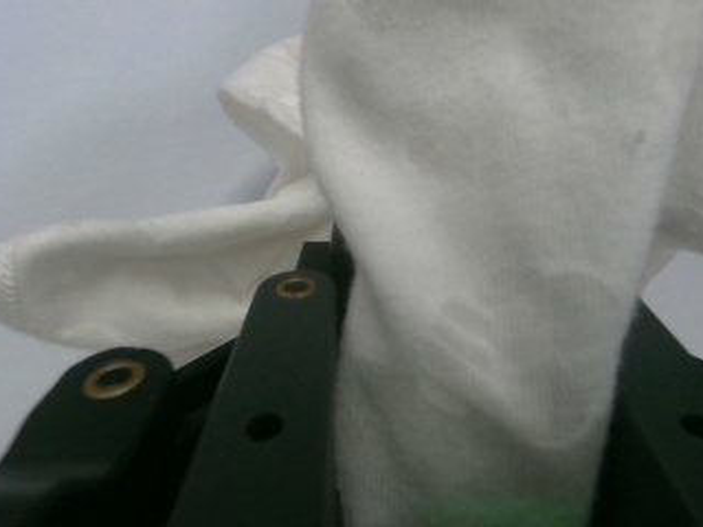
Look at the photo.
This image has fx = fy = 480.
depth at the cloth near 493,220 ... 6.1 centimetres
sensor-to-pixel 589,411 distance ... 5.8 centimetres
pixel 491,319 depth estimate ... 6.1 centimetres
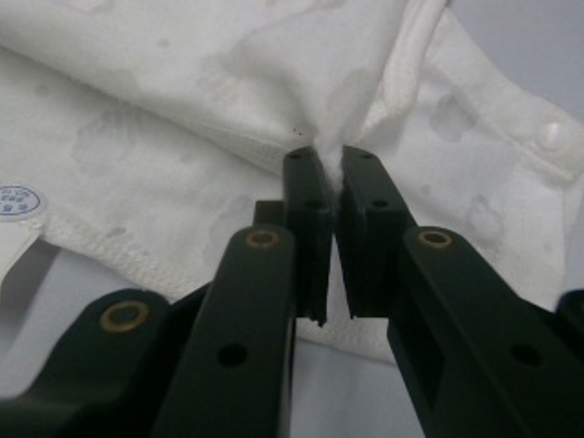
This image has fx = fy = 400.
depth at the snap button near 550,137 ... 13.2 centimetres
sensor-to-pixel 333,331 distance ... 11.1 centimetres
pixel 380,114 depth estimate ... 11.4 centimetres
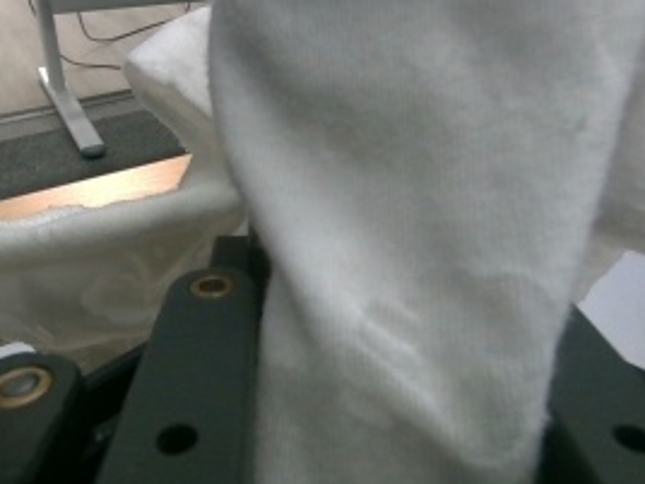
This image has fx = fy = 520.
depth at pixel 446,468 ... 6.1 centimetres
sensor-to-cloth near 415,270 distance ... 6.3 centimetres
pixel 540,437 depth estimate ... 6.0 centimetres
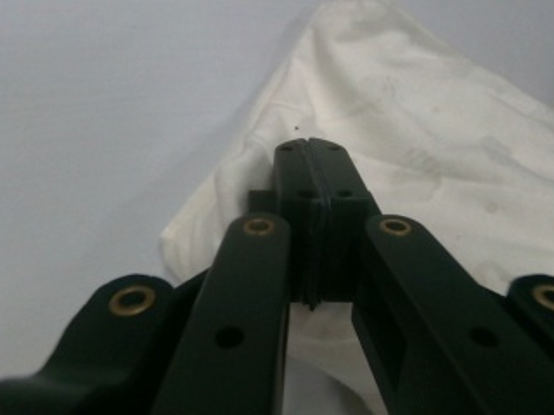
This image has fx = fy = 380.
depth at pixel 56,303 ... 10.5 centimetres
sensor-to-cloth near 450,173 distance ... 14.0 centimetres
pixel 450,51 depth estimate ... 16.8 centimetres
